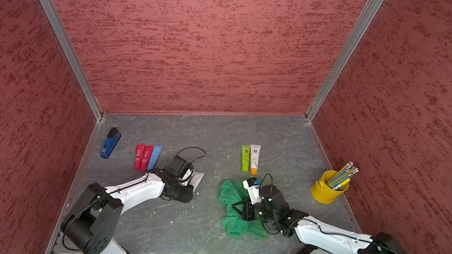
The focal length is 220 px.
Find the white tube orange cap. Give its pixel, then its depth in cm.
(255, 149), 106.9 cm
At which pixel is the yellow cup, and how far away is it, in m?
(321, 192), 0.869 m
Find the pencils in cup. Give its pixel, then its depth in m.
(342, 177), 0.840 m
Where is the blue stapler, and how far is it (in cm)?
(113, 137), 112.5 cm
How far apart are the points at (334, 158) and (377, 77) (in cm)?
40.9
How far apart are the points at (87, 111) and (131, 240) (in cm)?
70.3
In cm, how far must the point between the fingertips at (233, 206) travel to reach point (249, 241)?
13.5
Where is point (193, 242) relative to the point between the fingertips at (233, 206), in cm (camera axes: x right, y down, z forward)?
-15.7, 11.6, -5.0
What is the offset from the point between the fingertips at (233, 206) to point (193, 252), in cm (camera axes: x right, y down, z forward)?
-15.7, 14.2, -7.4
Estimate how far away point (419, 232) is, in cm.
66.3
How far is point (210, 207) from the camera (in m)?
0.901
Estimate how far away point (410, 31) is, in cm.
69.3
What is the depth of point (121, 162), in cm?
103.6
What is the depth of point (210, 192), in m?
0.944
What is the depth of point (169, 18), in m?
0.858
